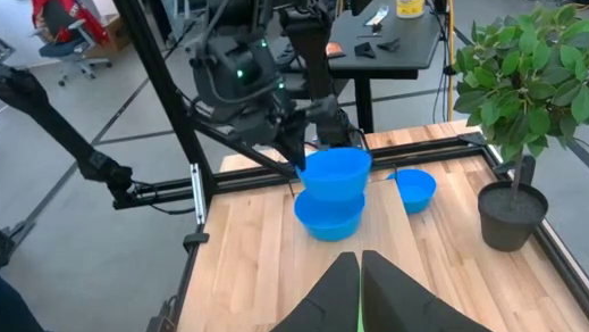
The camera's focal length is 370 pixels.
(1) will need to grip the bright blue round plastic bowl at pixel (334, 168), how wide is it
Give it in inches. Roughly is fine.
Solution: 4 in.
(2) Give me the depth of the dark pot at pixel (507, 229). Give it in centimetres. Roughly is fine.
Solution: 67 cm.
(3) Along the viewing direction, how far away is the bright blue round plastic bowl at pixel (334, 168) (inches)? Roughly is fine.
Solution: 25 in.
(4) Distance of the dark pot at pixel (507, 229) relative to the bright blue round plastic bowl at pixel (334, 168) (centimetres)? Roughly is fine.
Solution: 34 cm.
